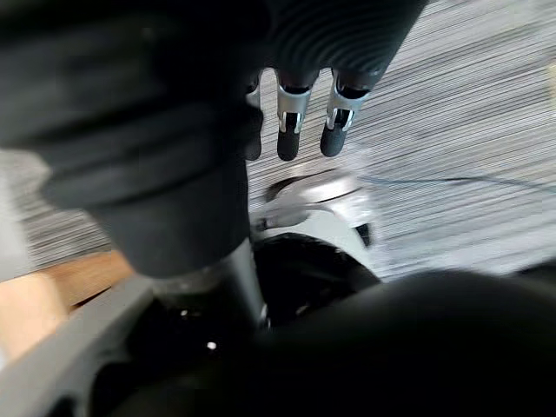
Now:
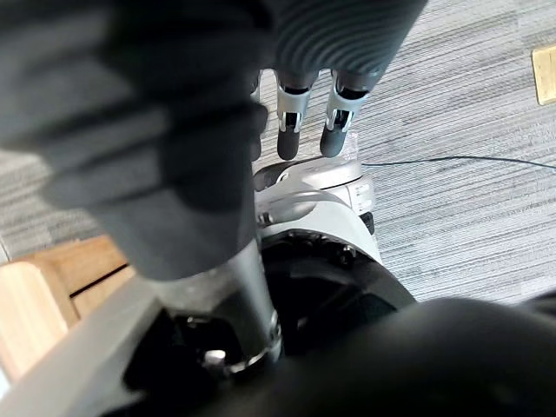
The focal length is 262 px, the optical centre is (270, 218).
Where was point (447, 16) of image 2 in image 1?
[466, 28]
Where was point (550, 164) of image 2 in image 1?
out of view
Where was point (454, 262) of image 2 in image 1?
hidden
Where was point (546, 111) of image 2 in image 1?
out of view
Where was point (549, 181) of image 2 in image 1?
out of view
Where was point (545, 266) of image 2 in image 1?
out of view
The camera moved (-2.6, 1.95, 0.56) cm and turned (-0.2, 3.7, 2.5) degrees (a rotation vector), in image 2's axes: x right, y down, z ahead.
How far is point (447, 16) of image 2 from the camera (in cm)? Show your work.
Same point in image 1: (466, 28)
Lens distortion: small
Without the rotation = (466, 28) rotated by (0.2, -3.7, -2.5) degrees = (433, 27)
Shift in x = 433 − 447 = -14 px
Pixels from centre = 433 − 270 = 163 px
Depth = (focal length × move right − pixels from centre × move ahead) ÷ shift = (262 × (-2.6) − 163 × 0.56) ÷ (-14) = (-681.2 − 91.28) ÷ (-14) = -772.48 ÷ (-14) = 55.2 cm
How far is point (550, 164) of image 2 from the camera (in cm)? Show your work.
Same point in image 1: out of view, so can't triangulate
Estimated depth ≈ 61.0 cm
